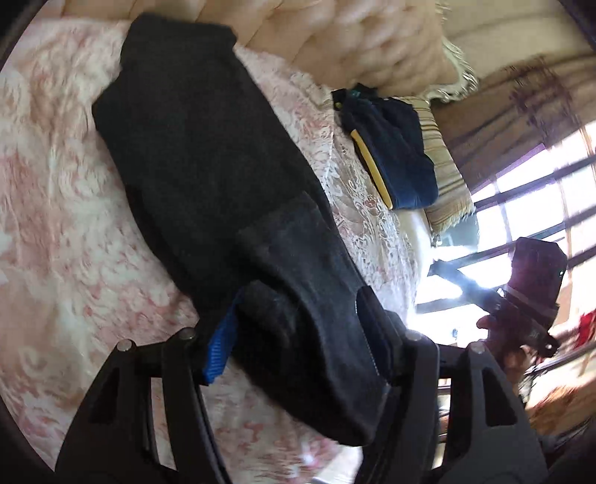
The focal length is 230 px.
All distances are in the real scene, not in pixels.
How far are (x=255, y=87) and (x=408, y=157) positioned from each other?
45.2 centimetres

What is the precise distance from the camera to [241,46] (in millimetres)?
319

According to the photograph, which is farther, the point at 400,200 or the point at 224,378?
the point at 400,200

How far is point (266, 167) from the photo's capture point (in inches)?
6.88

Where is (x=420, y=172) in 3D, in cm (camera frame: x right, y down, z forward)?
(31.7, -17.8, 54.7)

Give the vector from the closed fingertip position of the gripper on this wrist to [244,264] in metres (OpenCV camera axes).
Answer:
(-0.034, -0.020, 0.001)

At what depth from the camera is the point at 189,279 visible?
115 mm

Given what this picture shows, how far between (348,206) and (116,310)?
0.26 meters

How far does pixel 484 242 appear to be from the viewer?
1.29 m

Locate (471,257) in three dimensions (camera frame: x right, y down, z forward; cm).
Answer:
(121.3, 13.8, 132.9)

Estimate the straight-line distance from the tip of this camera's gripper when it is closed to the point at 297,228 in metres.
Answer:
0.05

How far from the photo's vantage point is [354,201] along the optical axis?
11.91 inches

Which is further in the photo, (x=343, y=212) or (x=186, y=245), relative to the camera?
(x=343, y=212)

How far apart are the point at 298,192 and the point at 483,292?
22.4cm

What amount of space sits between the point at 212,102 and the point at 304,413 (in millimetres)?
254

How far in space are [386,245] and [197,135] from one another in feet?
1.01

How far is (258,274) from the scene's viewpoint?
0.13m

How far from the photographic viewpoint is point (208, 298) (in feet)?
0.38

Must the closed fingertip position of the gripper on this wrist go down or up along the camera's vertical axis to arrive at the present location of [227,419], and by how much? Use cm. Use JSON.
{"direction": "down", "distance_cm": 7.6}

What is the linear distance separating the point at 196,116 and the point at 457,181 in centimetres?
94.9

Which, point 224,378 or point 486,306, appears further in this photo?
point 486,306

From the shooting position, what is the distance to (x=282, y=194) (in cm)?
17.5

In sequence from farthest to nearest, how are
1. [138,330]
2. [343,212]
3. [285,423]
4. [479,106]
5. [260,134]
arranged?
[479,106]
[343,212]
[260,134]
[285,423]
[138,330]

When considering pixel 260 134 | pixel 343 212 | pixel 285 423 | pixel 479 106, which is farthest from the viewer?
pixel 479 106

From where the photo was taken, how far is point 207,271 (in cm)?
12.0

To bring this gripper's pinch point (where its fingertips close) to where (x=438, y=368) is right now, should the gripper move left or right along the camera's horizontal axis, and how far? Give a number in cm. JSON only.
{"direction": "right", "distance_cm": 4.3}

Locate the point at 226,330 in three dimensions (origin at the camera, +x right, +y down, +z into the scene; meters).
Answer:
(-0.030, 0.035, 0.080)
